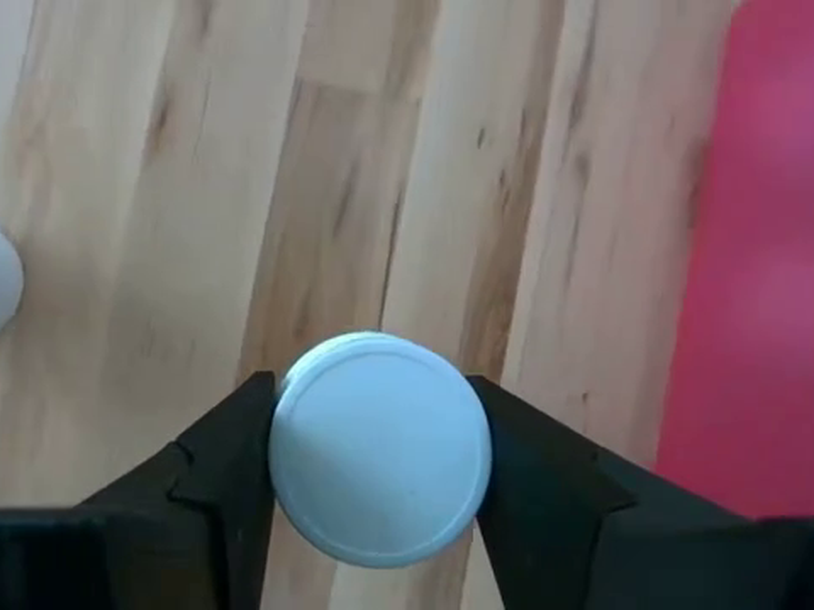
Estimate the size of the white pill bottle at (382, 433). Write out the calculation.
Real size ≈ 3.6 cm
Edge pixels: (365, 567), (396, 335)
Apparent size = √((396 - 365)² + (567 - 335)²) = 234 px
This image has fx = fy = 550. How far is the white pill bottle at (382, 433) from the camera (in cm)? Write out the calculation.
Distance = focal length × real size / apparent size = 550 × 3.6 / 234 = 8.5 cm
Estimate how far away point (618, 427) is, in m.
0.189
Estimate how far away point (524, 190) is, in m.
0.189
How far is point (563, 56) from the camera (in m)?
0.191
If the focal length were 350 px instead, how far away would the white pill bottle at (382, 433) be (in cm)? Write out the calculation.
Distance = focal length × real size / apparent size = 350 × 3.6 / 234 = 5.4 cm
